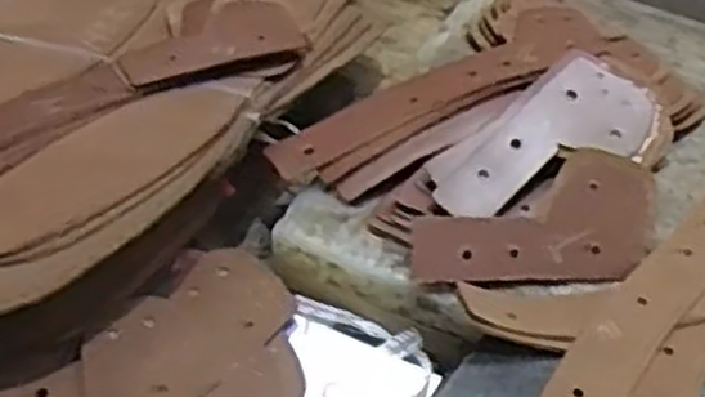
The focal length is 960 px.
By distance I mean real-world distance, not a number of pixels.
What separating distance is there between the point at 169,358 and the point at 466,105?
20.6cm

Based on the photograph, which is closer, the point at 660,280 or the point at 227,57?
the point at 660,280

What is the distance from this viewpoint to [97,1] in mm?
573

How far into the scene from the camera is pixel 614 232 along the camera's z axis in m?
0.475

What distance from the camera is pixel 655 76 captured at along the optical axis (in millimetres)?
548

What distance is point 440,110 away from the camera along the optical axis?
0.525 m

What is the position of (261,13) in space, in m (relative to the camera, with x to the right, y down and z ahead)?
(-0.052, -0.106, 0.562)

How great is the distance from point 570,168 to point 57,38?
290mm

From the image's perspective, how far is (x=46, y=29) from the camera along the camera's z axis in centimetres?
55.3

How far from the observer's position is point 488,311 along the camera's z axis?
0.441 meters

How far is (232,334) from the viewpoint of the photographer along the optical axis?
47.9 centimetres

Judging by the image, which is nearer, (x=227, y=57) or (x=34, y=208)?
(x=34, y=208)

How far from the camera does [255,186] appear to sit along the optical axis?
21.88 inches

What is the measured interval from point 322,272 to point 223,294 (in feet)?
0.168

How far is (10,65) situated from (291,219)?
170 millimetres

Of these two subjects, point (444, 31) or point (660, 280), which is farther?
point (444, 31)

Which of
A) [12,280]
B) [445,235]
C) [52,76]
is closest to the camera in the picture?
[12,280]

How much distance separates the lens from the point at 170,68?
51.4cm

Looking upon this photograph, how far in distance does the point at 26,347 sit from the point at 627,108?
31.8 cm

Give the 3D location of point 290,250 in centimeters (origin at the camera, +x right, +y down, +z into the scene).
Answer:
(-3.2, 2.7, 49.7)

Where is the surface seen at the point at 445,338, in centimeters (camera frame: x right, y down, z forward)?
(4.6, 6.9, 47.6)

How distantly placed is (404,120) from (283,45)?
0.082m

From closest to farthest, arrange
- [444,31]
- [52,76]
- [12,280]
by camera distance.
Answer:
[12,280] < [52,76] < [444,31]
